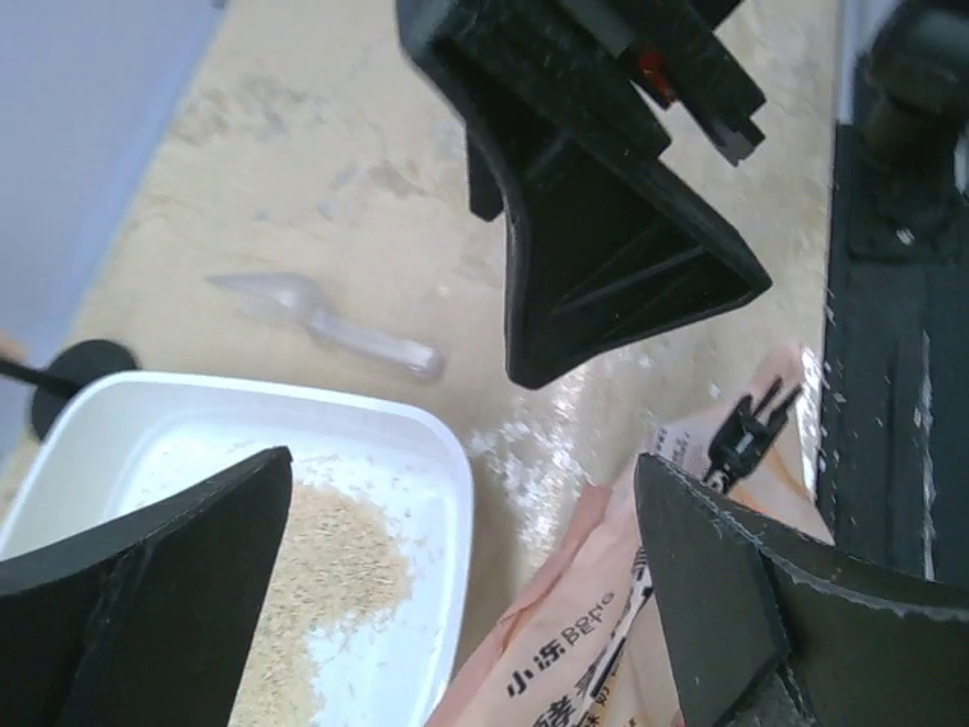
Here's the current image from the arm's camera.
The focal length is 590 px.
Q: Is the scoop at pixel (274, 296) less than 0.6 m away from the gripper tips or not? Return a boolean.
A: true
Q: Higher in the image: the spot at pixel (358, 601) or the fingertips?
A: the fingertips
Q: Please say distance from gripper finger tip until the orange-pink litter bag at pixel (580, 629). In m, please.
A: 0.173 m
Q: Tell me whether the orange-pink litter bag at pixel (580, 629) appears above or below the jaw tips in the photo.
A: below
